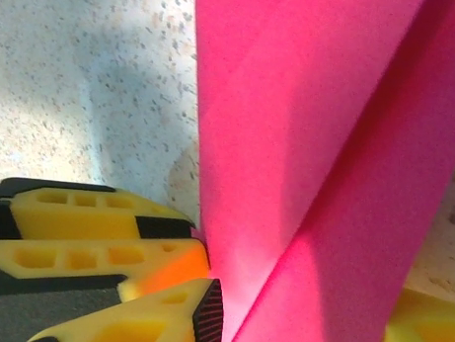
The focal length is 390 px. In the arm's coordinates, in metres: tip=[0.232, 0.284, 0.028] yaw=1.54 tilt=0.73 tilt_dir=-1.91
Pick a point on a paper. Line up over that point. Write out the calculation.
Paper: pixel (338, 101)
Going straight down, the gripper lands at: (313, 277)
Gap right in the image ≈ 0.005 m
Gap up in the image ≈ 0.046 m
Image right, in the arm's axes = (cos(yaw), sin(yaw)) = (cos(1.54), sin(1.54)) = (0.031, 1.000)
Image up, in the arm's axes = (-sin(yaw), cos(yaw)) = (-1.000, 0.031)
Move = gap right × image right + gap up × image up = 0.005 × (0.031, 1.000) + 0.046 × (-1.000, 0.031) = (-0.046, 0.006) m
Goal = tip + move = (0.232, 0.284) + (-0.046, 0.006) = (0.186, 0.290) m
Length of the move = √((-0.046)² + 0.006²) = 0.046 m
Already lined up (within 0.02 m)? 0.046 ≥ 0.02, so no
